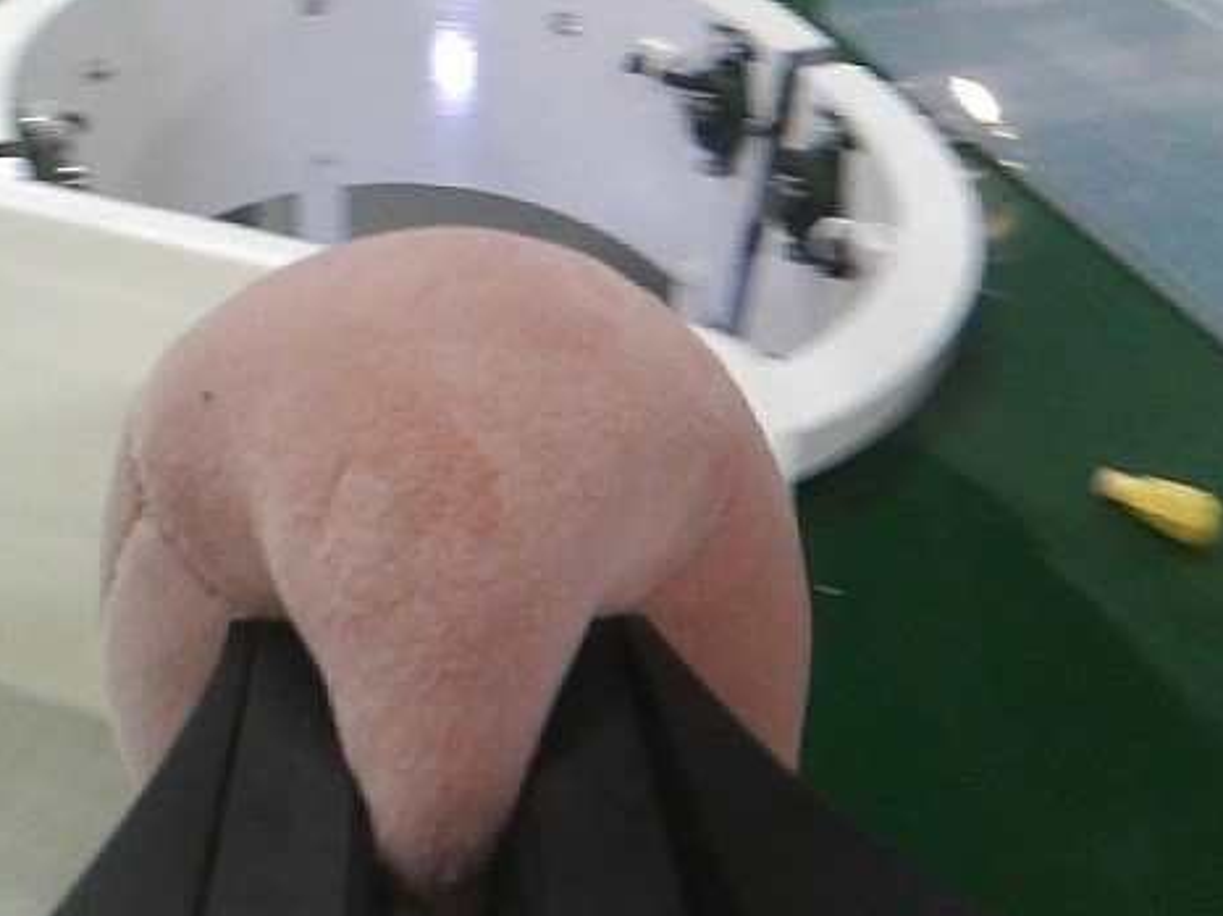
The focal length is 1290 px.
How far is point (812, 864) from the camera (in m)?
0.077
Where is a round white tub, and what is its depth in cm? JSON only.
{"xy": [893, 308], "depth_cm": 64.6}
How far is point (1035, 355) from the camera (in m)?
0.684
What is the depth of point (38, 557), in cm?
43.0
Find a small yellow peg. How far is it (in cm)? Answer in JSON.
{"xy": [1163, 510], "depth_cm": 58.1}
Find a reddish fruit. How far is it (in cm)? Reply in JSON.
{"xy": [463, 492], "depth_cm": 9.9}
